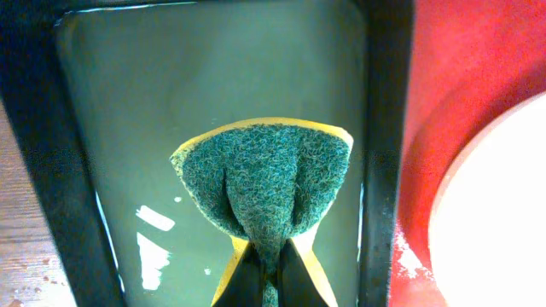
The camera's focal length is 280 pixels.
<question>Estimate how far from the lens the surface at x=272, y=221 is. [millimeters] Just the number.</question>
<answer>96</answer>
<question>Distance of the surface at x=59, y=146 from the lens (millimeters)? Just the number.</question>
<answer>155</answer>
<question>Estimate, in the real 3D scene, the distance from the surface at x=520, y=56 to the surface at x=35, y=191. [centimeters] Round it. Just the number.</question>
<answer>28</answer>
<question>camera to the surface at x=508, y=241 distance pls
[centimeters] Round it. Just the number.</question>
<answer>19</answer>
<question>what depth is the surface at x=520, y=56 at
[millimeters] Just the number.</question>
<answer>158</answer>
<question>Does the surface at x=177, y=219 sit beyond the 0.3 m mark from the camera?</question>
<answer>No.</answer>
